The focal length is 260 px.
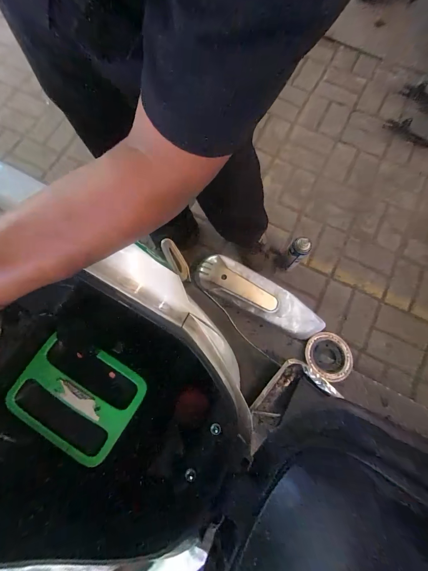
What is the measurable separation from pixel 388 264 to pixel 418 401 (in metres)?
0.51

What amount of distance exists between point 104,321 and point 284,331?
72.1 centimetres

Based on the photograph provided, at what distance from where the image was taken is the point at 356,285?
3.441ft

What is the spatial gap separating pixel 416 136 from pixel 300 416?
4.471 ft

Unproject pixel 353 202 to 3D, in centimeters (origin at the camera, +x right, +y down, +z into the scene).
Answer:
(63.2, -37.6, 117.5)

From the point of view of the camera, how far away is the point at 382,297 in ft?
3.42

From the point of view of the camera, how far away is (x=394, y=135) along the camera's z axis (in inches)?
47.29

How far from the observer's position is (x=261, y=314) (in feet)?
3.17

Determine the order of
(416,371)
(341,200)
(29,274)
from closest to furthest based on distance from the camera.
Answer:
(29,274) → (416,371) → (341,200)

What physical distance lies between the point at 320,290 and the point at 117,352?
33.16 inches

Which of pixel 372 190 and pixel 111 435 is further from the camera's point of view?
pixel 372 190

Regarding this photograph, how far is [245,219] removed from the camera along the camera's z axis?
2.886ft

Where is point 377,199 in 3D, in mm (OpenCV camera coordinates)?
(735, -385, 1169)

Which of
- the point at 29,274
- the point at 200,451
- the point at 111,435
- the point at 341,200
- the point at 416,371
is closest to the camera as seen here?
the point at 29,274

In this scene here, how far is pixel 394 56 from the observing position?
1.34m

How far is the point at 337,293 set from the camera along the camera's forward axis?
1050mm

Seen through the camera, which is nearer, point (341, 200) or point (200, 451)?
point (200, 451)

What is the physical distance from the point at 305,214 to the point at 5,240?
112.0 centimetres

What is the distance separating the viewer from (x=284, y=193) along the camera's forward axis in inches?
45.94

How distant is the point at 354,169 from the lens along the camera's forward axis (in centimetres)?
118.8

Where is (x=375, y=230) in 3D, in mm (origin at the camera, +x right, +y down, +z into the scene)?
(707, -240, 1138)

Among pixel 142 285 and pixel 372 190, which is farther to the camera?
pixel 372 190

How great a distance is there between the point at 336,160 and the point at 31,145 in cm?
141.8
